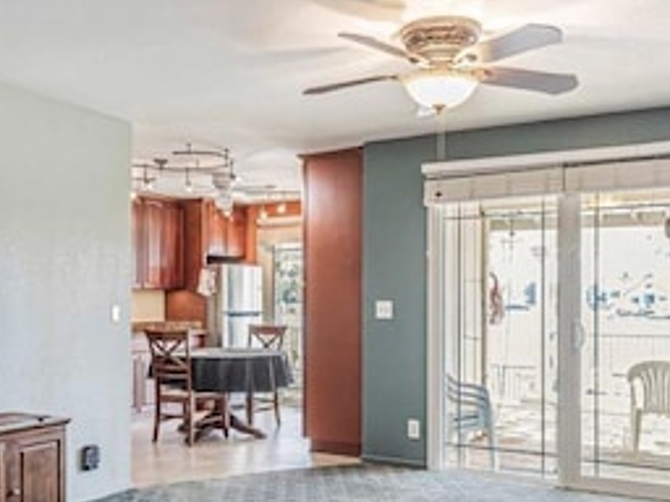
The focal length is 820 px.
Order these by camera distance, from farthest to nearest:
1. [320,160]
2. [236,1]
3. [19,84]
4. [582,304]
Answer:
[320,160], [582,304], [19,84], [236,1]

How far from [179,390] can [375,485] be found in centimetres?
258

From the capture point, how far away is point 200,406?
7900 millimetres

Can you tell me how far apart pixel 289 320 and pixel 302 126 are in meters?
4.85

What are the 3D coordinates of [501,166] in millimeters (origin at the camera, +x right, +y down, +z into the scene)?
(1161, -590, 5783)

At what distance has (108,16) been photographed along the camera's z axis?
3532 millimetres

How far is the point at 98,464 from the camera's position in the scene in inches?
203

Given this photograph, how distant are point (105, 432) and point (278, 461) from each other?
154 cm

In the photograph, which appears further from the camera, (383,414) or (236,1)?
(383,414)

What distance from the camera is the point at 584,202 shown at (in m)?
5.55

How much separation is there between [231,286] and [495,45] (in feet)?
23.5

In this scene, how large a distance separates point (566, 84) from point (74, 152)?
3091 millimetres

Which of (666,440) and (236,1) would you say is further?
(666,440)

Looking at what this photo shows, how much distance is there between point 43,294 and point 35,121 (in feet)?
3.38

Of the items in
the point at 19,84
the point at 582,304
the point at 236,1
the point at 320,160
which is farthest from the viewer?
the point at 320,160

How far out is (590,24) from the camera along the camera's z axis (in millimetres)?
3664

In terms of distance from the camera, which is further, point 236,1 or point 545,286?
point 545,286

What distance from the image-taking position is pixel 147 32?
3.73 m

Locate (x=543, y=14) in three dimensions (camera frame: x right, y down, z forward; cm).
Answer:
(87, -99, 350)

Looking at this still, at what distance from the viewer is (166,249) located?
9.74 metres

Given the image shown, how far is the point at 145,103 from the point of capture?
505cm

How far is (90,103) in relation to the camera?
5070 millimetres

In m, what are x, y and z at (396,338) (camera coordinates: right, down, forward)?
(0.47, 0.68, 6.22)
